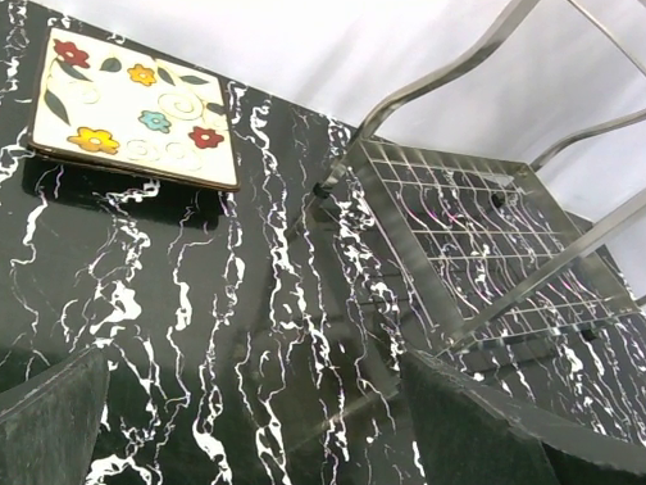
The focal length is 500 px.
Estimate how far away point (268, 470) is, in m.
0.407
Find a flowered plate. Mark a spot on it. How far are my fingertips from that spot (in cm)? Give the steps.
Where the fingertips would meet: pixel (258, 358), depth ~ 14.9 cm
Flowered plate: pixel (115, 108), depth ~ 53.5 cm
Ahead = object depth - fingertip depth = 53.5 - 14.9 = 38.6 cm
Right of the fingertips ~ -15.8 cm
Down from the fingertips ~ -21.8 cm
Total distance = sqrt(ahead**2 + right**2 + down**2) = sqrt(38.6**2 + (-15.8)**2 + (-21.8)**2) = 47.1 cm
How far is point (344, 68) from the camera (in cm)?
70.4
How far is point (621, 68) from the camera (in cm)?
71.5
